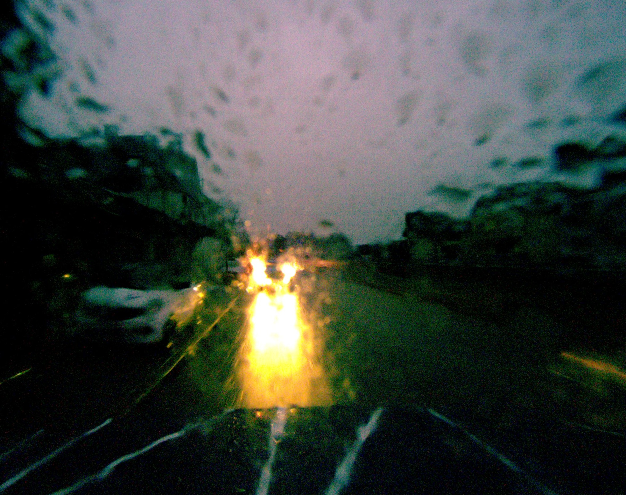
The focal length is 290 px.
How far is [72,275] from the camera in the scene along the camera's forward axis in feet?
23.8

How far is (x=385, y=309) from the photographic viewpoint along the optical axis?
9615mm

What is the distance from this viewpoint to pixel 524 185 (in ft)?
122

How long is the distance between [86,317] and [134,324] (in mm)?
770

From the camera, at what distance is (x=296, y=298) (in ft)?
40.7

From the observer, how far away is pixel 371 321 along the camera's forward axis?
7941 millimetres

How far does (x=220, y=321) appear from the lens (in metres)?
7.72

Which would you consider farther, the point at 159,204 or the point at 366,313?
the point at 159,204

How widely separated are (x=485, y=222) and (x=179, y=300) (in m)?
41.9

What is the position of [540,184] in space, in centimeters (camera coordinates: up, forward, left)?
(729, 3826, -2676)

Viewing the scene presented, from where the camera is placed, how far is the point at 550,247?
107 feet

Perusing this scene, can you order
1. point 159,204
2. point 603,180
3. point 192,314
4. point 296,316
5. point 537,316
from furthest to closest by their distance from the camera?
1. point 603,180
2. point 159,204
3. point 296,316
4. point 537,316
5. point 192,314

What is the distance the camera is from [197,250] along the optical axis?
2141 centimetres

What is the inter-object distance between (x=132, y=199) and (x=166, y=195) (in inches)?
77.8

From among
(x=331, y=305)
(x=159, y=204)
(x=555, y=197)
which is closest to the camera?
(x=331, y=305)

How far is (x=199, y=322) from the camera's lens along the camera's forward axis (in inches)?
262

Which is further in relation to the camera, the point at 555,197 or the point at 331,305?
the point at 555,197

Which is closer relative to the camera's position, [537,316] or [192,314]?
[192,314]

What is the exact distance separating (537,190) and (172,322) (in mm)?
42541

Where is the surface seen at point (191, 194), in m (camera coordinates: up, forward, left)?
(3.57, 19.19, 8.44)

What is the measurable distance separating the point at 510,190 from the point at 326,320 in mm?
36242

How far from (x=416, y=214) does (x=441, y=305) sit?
60.3 meters

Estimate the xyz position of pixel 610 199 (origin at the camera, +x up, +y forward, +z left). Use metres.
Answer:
(3.48, 24.56, -22.08)
